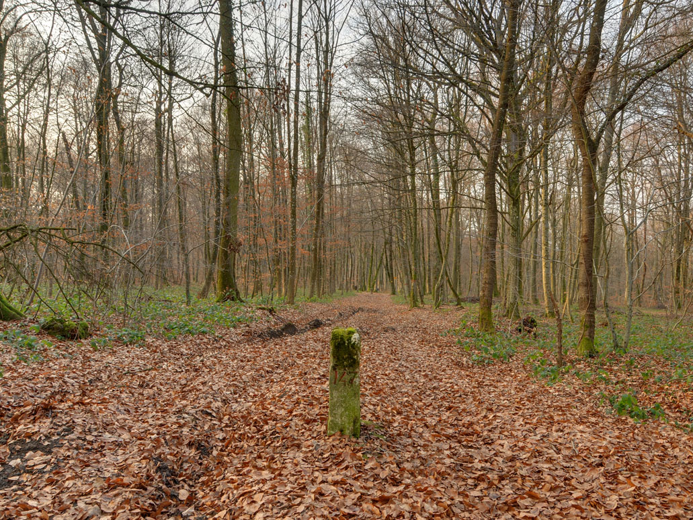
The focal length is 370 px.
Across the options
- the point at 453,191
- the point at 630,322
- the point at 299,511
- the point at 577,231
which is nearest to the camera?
the point at 299,511

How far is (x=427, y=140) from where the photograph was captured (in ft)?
48.7

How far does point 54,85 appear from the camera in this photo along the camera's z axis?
14.3m

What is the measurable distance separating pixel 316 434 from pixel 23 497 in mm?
2623

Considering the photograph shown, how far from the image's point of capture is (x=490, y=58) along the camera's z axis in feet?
33.4

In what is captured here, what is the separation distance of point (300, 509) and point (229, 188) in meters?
11.4

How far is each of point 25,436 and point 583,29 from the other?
37.7ft

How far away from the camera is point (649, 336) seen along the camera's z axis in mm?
11712

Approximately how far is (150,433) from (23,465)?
109cm

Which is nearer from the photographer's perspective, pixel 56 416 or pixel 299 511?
pixel 299 511

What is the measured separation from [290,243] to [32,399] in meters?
12.6

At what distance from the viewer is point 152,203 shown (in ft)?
61.8

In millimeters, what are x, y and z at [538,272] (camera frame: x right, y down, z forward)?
(15121, 1005, 29047)

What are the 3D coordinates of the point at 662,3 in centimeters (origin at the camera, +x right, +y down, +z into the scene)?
(571, -462, 662)

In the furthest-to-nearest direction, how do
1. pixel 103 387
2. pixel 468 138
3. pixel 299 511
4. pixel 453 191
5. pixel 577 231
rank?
1. pixel 577 231
2. pixel 453 191
3. pixel 468 138
4. pixel 103 387
5. pixel 299 511

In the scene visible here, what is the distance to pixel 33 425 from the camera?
3.89 m

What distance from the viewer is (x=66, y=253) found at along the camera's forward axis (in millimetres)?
7174

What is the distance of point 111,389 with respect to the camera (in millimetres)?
5191

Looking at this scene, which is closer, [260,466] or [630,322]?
[260,466]

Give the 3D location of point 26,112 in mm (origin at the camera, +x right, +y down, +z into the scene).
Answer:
(-12204, -5620, 14261)

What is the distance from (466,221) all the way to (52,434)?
34.9 meters

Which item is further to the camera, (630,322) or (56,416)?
(630,322)

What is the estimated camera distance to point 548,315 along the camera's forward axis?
15.8 meters
